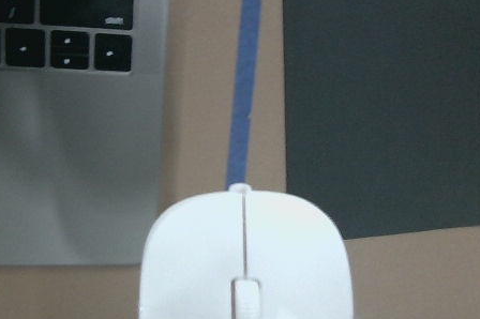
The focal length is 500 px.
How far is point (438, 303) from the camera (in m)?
0.28
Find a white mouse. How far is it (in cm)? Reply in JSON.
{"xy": [246, 294], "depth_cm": 13.6}
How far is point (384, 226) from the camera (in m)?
0.27
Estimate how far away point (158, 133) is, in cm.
24.0
